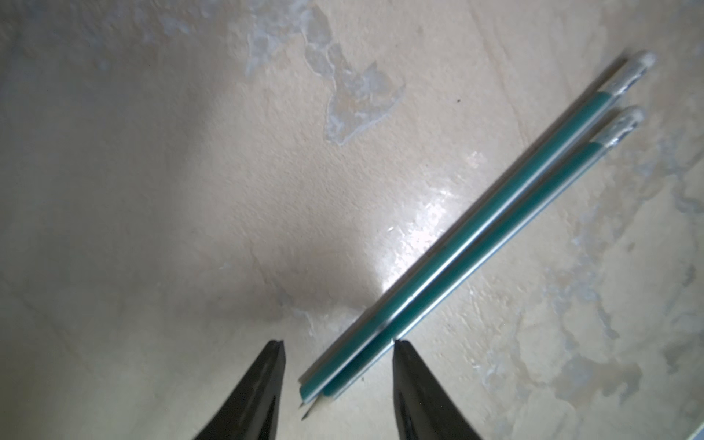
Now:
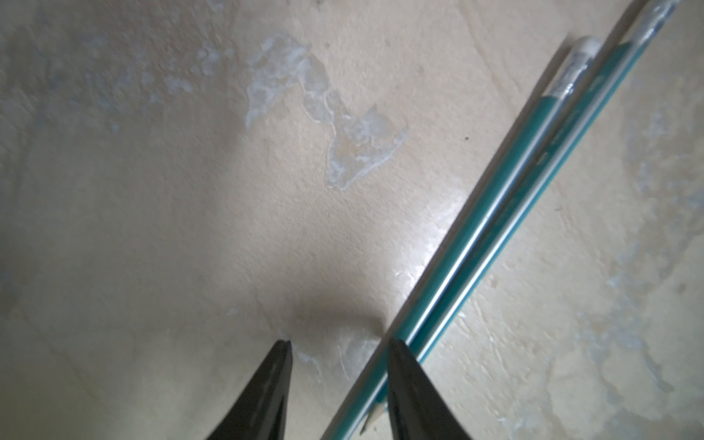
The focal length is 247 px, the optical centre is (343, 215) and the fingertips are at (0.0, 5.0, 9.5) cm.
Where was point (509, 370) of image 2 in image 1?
[485, 321]
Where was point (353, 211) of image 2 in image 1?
[350, 166]
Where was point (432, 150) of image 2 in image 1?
[427, 111]
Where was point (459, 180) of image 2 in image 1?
[450, 141]
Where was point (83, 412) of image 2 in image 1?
[64, 370]
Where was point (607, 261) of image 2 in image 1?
[572, 221]
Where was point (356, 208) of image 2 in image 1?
[353, 163]
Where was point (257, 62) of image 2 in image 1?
[259, 8]
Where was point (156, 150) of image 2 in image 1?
[148, 93]
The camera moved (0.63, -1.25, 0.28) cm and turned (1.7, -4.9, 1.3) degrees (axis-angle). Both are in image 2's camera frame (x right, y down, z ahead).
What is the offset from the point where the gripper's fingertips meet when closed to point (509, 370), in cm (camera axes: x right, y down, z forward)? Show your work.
Same point in image 1: (485, 321)
Lens distortion: small
Without the rotation = (485, 321) rotated by (-1.7, 4.9, -1.3) degrees = (520, 332)
Shift in y = 332 - 370 = -38 px
Pixels from centre = 332 - 215 = 117 px
Depth = (focal length × move down - pixels from centre × move ahead) / shift = (247 × (-1.25) - 117 × 0.28) / (-38) = (-308.75 - 32.76) / (-38) = -341.51 / (-38) = 9.0 cm
Right of the camera ≈ 6.1 cm
Down from the camera ≈ 5.3 cm
From the fingertips = (right, down, depth) - fingertips = (6.1, 5.3, 9.0) - (0.0, 5.0, 9.5) = (6.1, 0.3, -0.5) cm
Is that point where the fingertips would close? no
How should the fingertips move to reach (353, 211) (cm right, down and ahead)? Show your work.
Same point in image 1: (350, 166)
Lens distortion: small, but non-square pixels can throw off triangulation
Depth ≈ 8.7 cm
Right of the camera = (x - centre x) × depth / focal length = (353 - 343) × 8.7 / 247 = 0.4 cm
Down from the camera = (y - centre y) × depth / focal length = (211 - 215) × 8.7 / 247 = -0.1 cm
From the fingertips = (right, down, depth) - fingertips = (0.4, -0.1, 8.7) - (0.0, 5.0, 9.5) = (0.4, -5.1, -0.8) cm
Is that point where the fingertips would close? no
